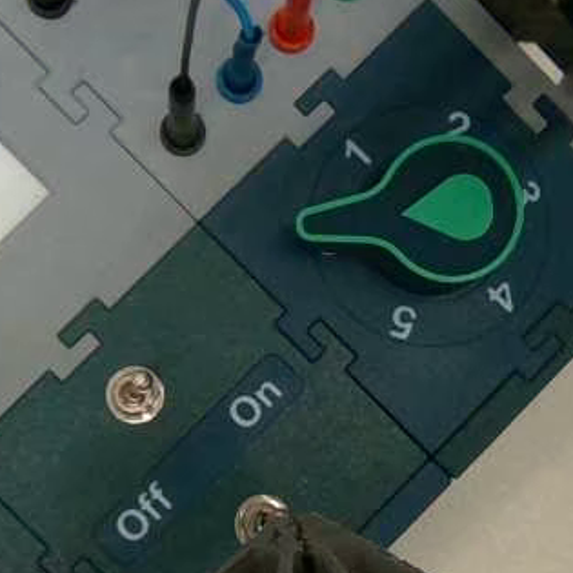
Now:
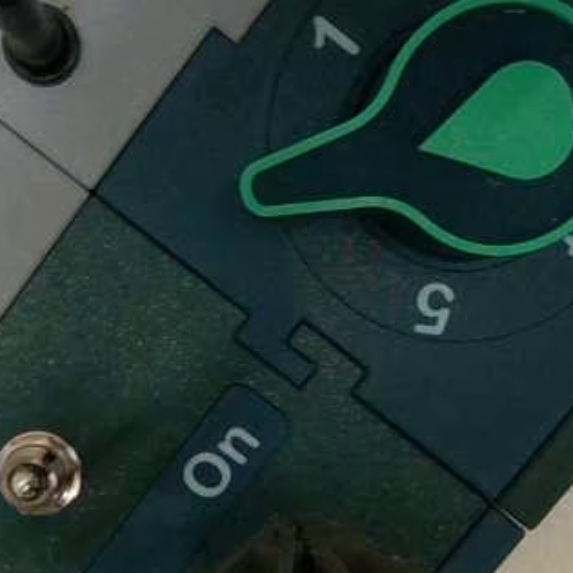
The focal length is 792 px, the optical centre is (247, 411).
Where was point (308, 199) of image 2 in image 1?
[334, 235]
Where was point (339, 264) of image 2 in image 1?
[345, 287]
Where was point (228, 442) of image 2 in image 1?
[261, 391]
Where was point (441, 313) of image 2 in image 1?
[407, 326]
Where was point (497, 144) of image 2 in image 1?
[447, 218]
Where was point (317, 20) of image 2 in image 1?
[348, 141]
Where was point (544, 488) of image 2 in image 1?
[465, 450]
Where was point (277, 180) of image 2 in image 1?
[317, 221]
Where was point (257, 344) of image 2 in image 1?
[289, 330]
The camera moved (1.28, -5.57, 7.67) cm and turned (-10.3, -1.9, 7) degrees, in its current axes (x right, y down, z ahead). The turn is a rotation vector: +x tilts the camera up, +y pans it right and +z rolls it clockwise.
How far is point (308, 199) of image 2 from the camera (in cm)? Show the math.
Match in image 1: (334, 235)
Lens distortion: small
Corrected for the turn = (334, 235) rotated by (10.3, 1.9, -7) degrees = (334, 65)
Parallax in y = 65 - 199 = -134 px
Pixels from centre = 65 - 411 = -346 px
Depth = (focal length · move down - pixels from centre · move ahead) / parallax = (792 · (-5.57) - (-346) · 7.67) / (-134) = (-4411.44 - (-2653.82)) / (-134) = -1757.62 / (-134) = 13.1 cm
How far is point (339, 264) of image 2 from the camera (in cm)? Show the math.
Match in image 1: (345, 287)
Lens distortion: small
Corrected for the turn = (345, 287) rotated by (10.3, 1.9, -7) degrees = (351, 121)
Parallax in y = 121 - 264 = -143 px
Pixels from centre = 121 - 411 = -290 px
Depth = (focal length · move down - pixels from centre · move ahead) / parallax = (792 · (-5.57) - (-290) · 7.67) / (-143) = (-4411.44 - (-2224.3)) / (-143) = -2187.14 / (-143) = 15.3 cm
